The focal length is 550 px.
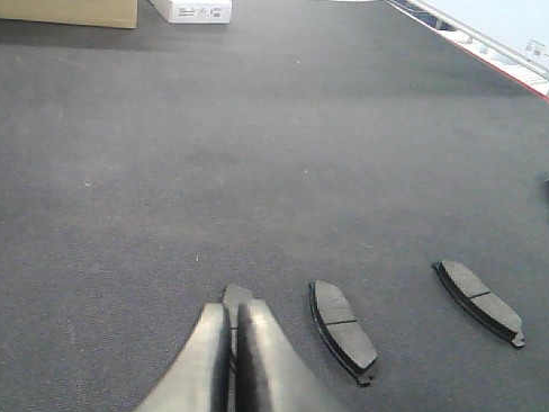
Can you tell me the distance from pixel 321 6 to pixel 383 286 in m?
1.082

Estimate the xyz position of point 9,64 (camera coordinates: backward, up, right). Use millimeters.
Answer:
(-841, 221, -413)

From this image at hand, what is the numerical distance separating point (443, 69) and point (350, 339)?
34.01 inches

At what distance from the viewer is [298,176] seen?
28.24 inches

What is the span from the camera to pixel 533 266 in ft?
2.126

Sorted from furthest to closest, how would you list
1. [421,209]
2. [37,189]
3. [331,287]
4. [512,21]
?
1. [512,21]
2. [421,209]
3. [37,189]
4. [331,287]

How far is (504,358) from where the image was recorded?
0.519 metres

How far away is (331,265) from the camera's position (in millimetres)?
579

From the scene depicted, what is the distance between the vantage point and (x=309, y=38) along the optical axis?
121.8 cm

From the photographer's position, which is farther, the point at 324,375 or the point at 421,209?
the point at 421,209

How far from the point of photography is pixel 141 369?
0.428 meters

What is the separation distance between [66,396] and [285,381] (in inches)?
14.05

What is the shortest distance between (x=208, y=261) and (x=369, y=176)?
29.7 centimetres

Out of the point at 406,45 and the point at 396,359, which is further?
the point at 406,45

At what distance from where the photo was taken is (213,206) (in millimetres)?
626

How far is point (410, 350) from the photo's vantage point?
0.502 m

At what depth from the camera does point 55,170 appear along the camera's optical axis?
62.8 centimetres

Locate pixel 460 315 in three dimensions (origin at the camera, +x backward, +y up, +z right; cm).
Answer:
(-55.4, -10.6, 17.9)

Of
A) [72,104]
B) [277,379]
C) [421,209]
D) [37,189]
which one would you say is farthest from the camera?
[72,104]

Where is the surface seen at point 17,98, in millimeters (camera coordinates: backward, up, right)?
(-757, 151, -360)

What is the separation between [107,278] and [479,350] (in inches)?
13.56

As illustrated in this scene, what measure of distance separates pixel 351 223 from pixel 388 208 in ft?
0.228

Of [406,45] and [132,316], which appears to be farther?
[406,45]
